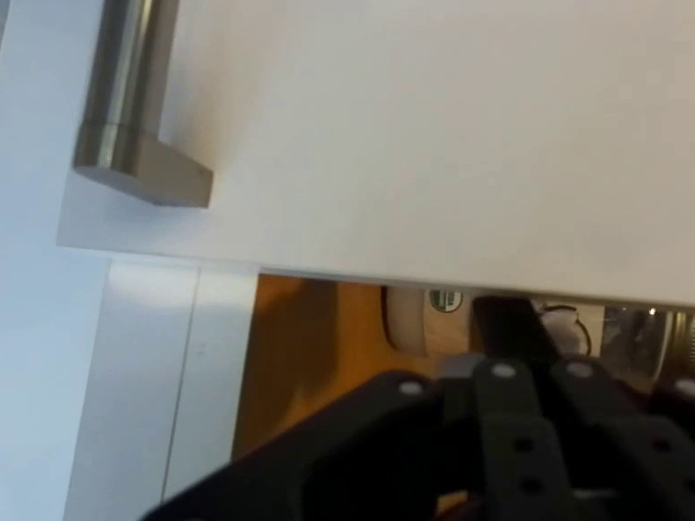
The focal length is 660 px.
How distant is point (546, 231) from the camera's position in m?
0.15

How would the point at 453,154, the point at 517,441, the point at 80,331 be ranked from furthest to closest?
the point at 80,331, the point at 453,154, the point at 517,441

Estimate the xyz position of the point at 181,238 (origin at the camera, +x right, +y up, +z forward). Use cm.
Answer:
(-4.2, 0.6, 16.8)

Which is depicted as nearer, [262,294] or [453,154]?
[453,154]

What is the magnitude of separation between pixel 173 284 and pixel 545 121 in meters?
0.11

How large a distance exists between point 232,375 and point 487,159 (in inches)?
3.44

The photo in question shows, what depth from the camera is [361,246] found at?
0.16m

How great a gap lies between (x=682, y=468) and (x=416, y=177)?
91mm

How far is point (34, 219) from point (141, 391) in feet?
1.52

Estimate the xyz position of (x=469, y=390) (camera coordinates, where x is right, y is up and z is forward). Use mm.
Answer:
(23, -24, 122)

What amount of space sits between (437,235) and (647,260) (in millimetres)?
47

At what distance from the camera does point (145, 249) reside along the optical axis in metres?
0.17

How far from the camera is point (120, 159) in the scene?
0.452ft

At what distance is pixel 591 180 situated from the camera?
0.491ft

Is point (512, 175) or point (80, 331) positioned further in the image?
point (80, 331)

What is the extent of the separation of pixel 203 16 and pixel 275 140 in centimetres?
4.1

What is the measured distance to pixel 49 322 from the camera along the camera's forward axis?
0.57 m

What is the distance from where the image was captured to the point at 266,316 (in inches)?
7.35

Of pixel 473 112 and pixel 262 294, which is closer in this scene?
pixel 473 112

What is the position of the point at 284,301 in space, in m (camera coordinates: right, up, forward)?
(-0.019, -0.012, 0.198)

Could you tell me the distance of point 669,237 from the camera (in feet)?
0.47

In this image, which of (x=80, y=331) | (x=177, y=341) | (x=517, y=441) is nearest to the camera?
(x=517, y=441)

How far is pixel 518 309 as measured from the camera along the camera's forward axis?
153mm
